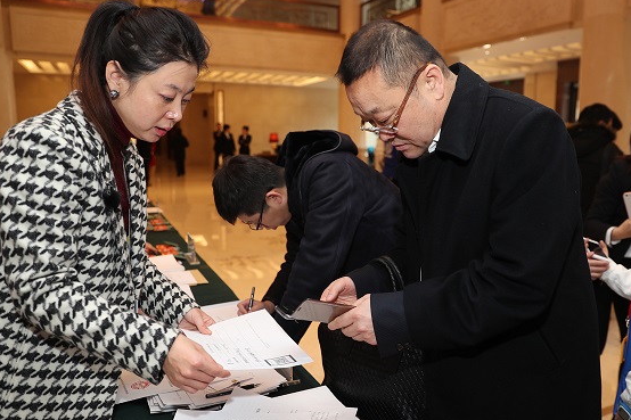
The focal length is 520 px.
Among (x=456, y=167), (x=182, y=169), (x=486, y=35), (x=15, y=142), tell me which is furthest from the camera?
(x=182, y=169)

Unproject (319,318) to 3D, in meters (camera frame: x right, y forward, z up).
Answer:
(0.01, 1.13, -0.23)

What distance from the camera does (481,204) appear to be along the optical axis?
996 millimetres

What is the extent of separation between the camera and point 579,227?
102cm

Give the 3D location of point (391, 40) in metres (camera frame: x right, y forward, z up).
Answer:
(0.15, 1.02, 0.33)

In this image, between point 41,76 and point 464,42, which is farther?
point 41,76

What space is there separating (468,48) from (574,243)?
30.8 ft

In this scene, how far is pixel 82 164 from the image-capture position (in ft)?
2.98

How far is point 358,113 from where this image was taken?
114 cm

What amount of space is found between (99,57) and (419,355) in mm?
985

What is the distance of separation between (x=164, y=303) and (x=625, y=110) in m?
7.23

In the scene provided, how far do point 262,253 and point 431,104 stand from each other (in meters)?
4.88

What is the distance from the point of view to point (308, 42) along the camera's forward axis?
12.9 meters

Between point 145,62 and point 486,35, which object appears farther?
point 486,35

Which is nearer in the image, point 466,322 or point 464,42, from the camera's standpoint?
point 466,322

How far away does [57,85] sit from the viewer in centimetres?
1659

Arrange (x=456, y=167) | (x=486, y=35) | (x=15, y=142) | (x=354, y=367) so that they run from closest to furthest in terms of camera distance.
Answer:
(x=15, y=142) < (x=456, y=167) < (x=354, y=367) < (x=486, y=35)

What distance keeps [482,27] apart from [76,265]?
9413mm

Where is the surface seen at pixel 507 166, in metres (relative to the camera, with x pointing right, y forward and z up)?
(0.35, 0.95, 0.08)

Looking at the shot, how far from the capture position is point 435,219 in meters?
1.09

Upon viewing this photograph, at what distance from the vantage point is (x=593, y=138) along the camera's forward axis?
353 centimetres

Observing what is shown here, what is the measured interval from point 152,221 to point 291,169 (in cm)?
225

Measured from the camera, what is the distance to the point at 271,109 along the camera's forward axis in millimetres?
18731
